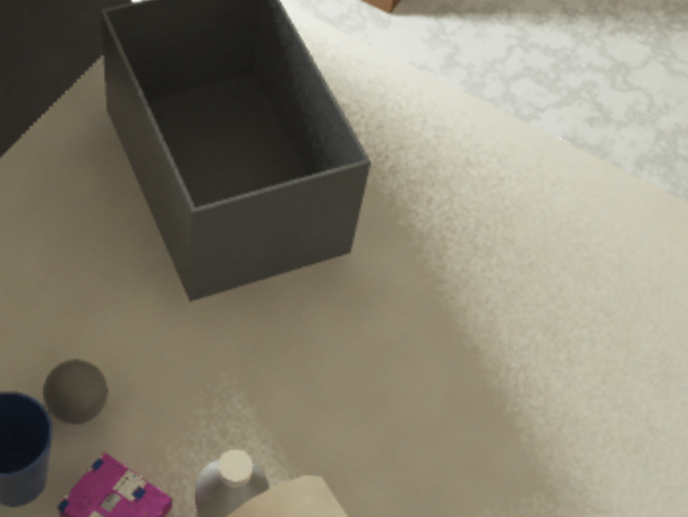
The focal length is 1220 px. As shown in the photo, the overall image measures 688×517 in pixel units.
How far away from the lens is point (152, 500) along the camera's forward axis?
119.5 cm

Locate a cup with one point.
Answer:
[6,446]

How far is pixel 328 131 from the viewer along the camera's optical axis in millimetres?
1364

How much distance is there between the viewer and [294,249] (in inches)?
53.67

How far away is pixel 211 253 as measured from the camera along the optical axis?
4.254 ft

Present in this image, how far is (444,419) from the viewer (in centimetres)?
131.6

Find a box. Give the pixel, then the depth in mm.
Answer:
(115, 508), 1185 mm

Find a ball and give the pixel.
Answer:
(75, 391)

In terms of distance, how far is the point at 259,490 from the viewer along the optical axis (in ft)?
3.567

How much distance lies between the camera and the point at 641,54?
260.7 cm

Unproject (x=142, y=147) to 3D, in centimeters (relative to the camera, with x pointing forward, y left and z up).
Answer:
(135.7, 22.7, 12.5)

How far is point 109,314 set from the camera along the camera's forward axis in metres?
1.336
